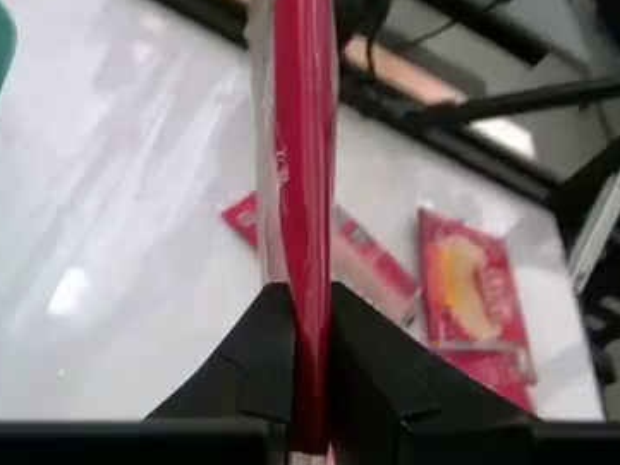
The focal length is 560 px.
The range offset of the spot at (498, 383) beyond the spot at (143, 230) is 0.067 m.
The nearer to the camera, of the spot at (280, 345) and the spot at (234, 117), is the spot at (280, 345).
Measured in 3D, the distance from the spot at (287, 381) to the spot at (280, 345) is 0.009 m.
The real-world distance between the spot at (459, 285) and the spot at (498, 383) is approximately 0.092 m.
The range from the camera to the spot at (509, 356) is 0.495 m.
